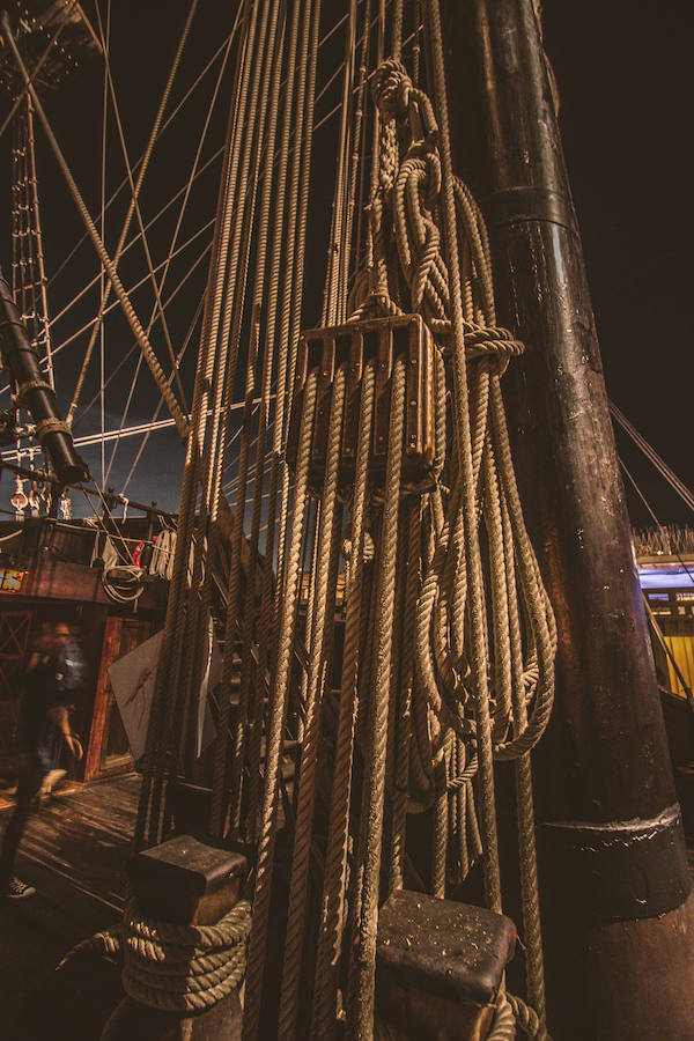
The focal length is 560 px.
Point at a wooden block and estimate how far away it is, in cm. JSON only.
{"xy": [186, 880], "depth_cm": 117.6}
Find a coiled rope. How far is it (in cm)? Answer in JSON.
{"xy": [176, 958], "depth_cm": 114.5}
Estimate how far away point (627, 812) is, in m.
1.516
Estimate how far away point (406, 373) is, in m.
1.312
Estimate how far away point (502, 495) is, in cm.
143.9
